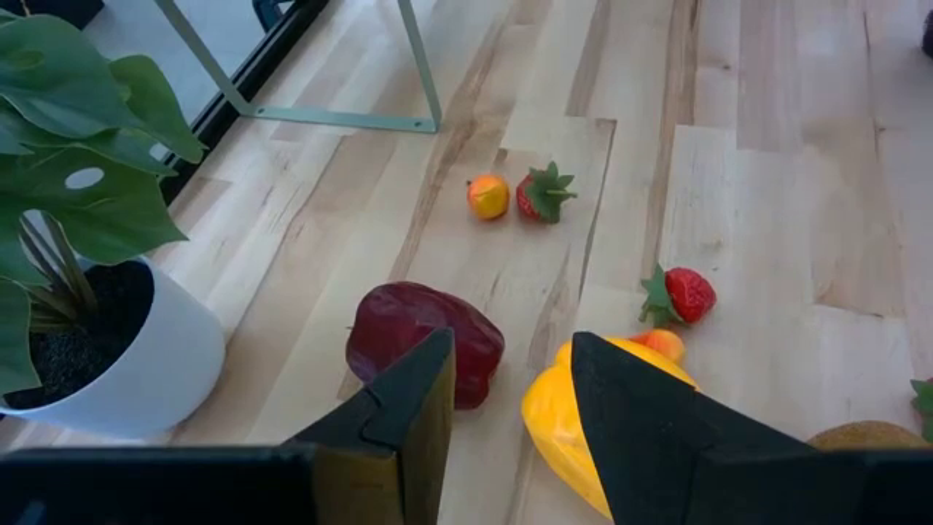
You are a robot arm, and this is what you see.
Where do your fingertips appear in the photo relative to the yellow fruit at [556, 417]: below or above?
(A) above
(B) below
A

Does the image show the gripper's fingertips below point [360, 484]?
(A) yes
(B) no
B

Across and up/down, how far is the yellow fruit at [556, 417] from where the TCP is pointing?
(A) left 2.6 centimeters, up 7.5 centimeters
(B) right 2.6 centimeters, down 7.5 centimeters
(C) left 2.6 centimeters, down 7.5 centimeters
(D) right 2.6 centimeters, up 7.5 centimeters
B

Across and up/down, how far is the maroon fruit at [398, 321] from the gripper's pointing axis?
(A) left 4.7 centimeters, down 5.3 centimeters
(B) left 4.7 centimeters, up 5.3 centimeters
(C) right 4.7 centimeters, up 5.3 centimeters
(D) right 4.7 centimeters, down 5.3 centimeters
A

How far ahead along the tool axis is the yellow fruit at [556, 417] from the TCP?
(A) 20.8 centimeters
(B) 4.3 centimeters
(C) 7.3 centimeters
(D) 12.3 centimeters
C

